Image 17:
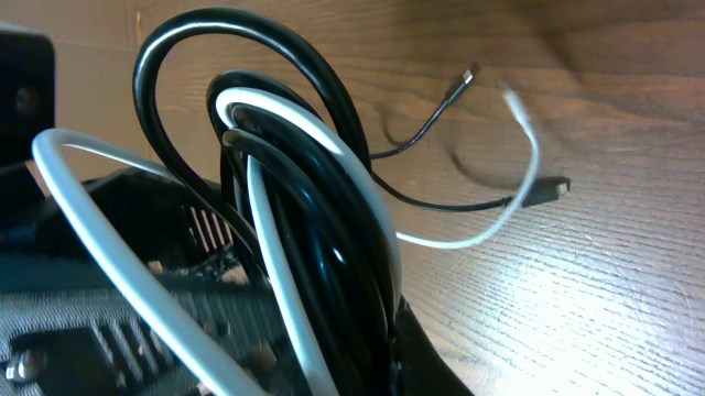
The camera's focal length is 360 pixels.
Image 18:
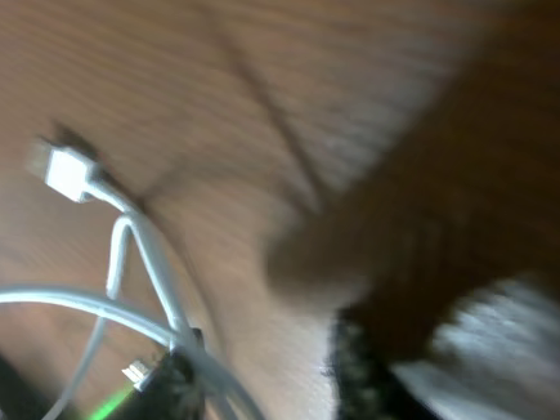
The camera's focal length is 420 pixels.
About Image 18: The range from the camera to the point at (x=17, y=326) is 284 millimetres.
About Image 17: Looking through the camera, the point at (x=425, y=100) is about 278 millimetres away.
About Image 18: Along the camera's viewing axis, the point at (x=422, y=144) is 66 millimetres out.
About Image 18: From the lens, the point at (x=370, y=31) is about 64 millimetres away.
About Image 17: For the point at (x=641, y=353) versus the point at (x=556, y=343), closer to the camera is the point at (x=641, y=353).
